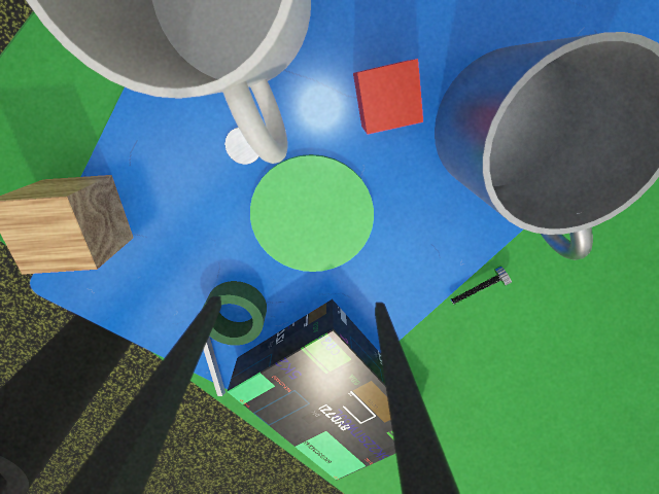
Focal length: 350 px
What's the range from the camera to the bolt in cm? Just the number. 26.5
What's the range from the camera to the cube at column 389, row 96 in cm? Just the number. 18.5
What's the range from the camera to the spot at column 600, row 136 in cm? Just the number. 19.3
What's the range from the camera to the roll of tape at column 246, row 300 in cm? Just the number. 25.6
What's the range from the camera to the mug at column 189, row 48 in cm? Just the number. 19.8
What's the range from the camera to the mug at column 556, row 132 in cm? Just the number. 22.1
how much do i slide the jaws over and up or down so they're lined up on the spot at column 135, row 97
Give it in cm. left 10.6 and up 6.7
